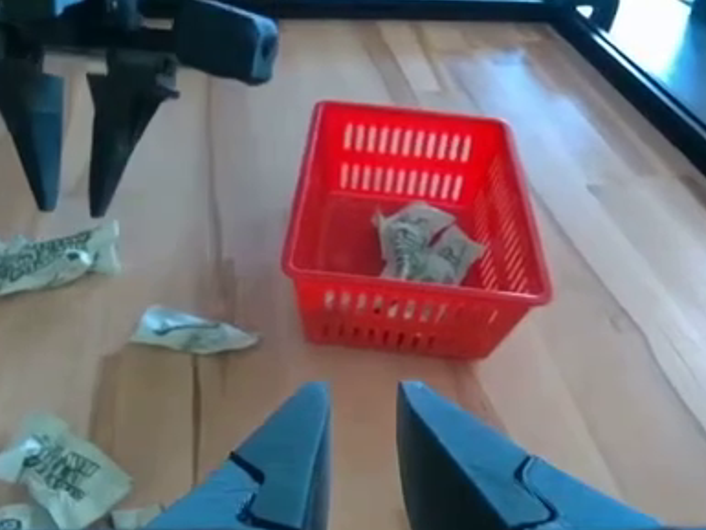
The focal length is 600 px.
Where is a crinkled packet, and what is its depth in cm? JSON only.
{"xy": [52, 461], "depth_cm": 23.5}
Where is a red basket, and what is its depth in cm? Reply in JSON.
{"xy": [389, 156], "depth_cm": 36.0}
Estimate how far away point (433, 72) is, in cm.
51.7
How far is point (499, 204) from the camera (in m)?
0.323
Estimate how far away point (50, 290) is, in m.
0.307
